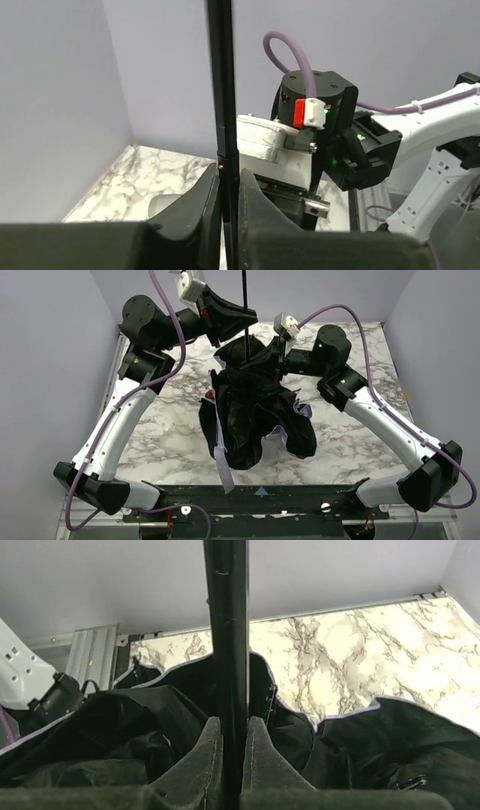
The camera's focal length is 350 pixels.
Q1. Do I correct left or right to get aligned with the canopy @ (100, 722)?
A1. left

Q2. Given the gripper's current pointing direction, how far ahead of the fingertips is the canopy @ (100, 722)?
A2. roughly 3.1 cm

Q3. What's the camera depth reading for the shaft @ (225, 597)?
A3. roughly 7.5 cm

